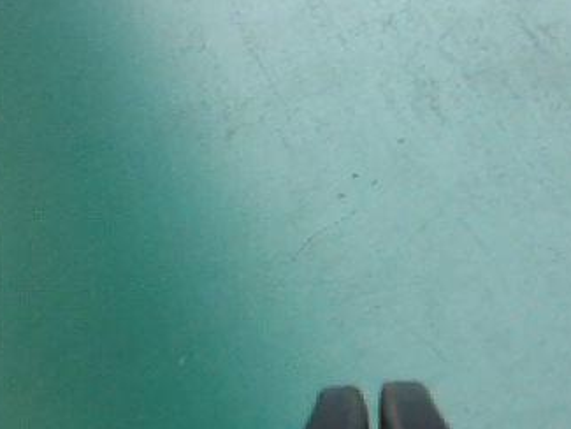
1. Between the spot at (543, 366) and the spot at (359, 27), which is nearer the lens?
the spot at (543, 366)
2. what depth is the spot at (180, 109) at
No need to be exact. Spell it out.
forty-five centimetres
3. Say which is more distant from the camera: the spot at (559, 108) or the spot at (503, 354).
the spot at (559, 108)
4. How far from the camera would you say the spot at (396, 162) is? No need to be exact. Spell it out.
forty centimetres
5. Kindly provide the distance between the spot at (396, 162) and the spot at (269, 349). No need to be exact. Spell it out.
eleven centimetres
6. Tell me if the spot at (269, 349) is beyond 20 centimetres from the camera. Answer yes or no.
yes
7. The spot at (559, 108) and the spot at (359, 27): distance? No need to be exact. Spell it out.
twelve centimetres
